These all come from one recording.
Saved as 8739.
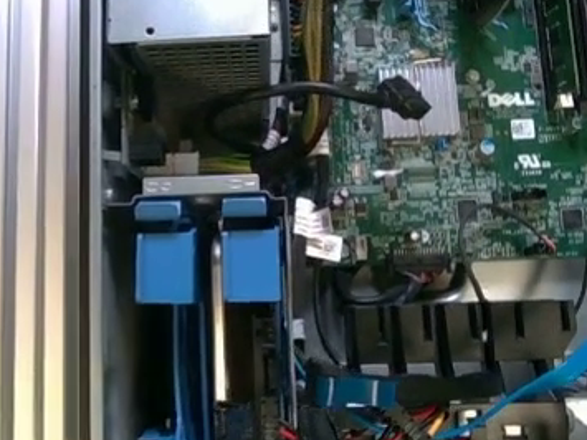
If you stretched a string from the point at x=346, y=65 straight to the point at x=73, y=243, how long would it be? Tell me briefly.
About 8.0 inches, straight-line.
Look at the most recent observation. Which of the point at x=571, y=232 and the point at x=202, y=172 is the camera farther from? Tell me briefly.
The point at x=571, y=232 is further.
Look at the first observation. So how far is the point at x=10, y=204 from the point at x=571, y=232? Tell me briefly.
Around 13.4 inches, point to point.
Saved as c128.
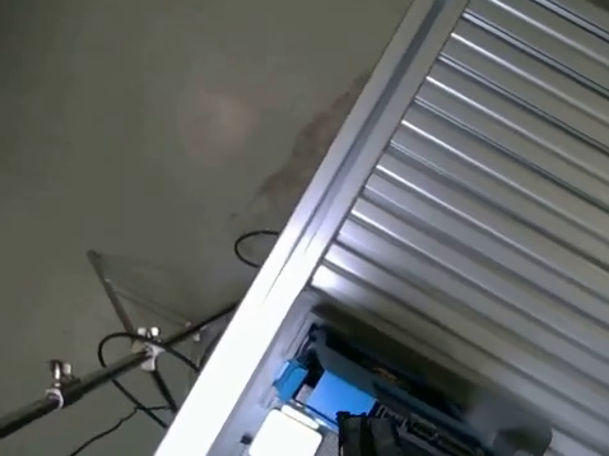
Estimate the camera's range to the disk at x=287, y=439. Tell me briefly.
Depth: 13.7 inches.
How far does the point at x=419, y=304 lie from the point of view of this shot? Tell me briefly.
Approximately 14.8 inches.
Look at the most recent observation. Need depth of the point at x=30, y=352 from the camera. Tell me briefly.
Roughly 49.2 inches.
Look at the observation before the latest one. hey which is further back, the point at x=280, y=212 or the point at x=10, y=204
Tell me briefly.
The point at x=10, y=204 is deeper.
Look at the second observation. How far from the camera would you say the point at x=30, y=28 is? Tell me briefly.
Maybe 52.5 inches.
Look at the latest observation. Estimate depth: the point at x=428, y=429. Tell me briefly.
8.7 inches from the camera.
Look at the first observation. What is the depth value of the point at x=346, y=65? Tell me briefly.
15.6 inches, roughly.
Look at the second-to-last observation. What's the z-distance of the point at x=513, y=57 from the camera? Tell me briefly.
15.8 inches, roughly.
